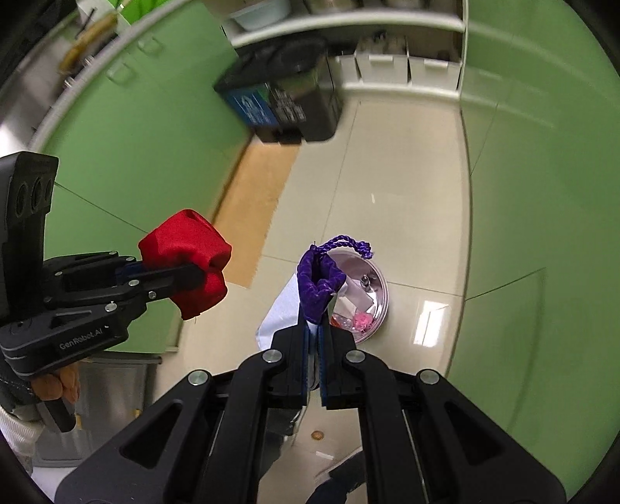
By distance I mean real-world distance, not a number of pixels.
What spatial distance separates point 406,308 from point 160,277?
63.4 cm

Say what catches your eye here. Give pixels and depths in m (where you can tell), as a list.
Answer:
- dark blue-labelled bin [287,105]: 0.720 m
- small round bin [378,302]

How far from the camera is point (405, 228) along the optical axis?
2.263 ft

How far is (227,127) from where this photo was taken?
86.2cm

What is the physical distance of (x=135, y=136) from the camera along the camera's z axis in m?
0.502

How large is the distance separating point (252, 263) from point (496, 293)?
0.735m

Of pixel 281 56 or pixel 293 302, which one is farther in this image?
pixel 281 56

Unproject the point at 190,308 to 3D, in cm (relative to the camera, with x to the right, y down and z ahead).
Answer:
(-8.6, 4.1, 15.5)

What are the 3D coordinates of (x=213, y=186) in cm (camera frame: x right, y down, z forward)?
(-39.1, -26.5, 89.1)

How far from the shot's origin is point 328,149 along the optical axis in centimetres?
87.5

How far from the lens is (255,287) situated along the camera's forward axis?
790 millimetres

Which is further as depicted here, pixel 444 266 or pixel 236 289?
pixel 236 289

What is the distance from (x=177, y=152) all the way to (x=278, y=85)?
0.406 metres

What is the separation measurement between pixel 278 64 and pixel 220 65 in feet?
1.029

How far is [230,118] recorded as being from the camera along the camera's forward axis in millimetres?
863

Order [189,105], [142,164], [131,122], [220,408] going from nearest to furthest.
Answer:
[220,408] < [131,122] < [142,164] < [189,105]

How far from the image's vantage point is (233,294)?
809 mm

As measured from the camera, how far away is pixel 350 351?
0.264 feet
